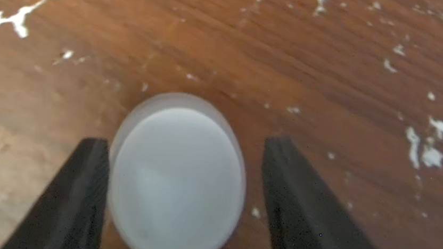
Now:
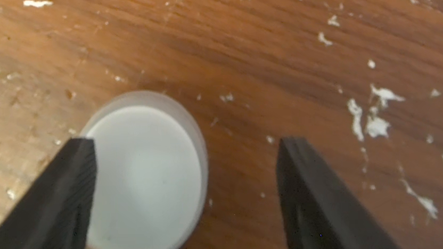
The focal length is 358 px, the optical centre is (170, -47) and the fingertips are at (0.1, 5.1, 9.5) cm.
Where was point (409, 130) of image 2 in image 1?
out of view
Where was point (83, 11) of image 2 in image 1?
[161, 5]
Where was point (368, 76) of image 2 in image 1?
[427, 107]
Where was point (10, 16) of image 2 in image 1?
out of view
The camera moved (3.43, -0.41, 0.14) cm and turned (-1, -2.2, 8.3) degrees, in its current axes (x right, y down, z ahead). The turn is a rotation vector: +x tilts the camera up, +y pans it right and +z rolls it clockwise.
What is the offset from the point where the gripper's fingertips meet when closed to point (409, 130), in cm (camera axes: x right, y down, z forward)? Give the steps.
Match in image 1: out of view, so can't triangulate
Depth by eye ≈ 11.7 cm
Right of the camera ≈ 7.8 cm
Down from the camera ≈ 5.4 cm
From the fingertips = (right, down, depth) − fingertips = (7.8, 5.4, 11.7) − (0.1, 5.1, 9.5) = (7.7, 0.3, 2.2) cm
Is that point where the fingertips would close? no
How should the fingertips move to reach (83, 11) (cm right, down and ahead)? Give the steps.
Match in image 1: (161, 5)
Lens distortion: small
Without the rotation = (161, 5) rotated by (1, 2.2, -8.3) degrees = (182, -2)
Parallax in x = 182 − 83 = 99 px
Pixels from centre = 182 − 170 = 12 px
Depth = (focal length × move right − pixels from centre × move ahead) / parallax = (358 × 3.43 − 12 × 0.14) / 99 = (1227.94 − 1.68) / 99 = 1226.26 / 99 = 12.4 cm
Right of the camera = (x − centre x) × depth / focal length = (83 − 170) × 12.4 / 358 = -3.0 cm
Down from the camera = (y − centre y) × depth / focal length = (11 − (-47)) × 12.4 / 358 = 2.0 cm
From the fingertips = (right, down, depth) − fingertips = (-3.0, 2.0, 12.4) − (0.1, 5.1, 9.5) = (-3.1, -3.1, 2.9) cm
Is that point where the fingertips would close? no
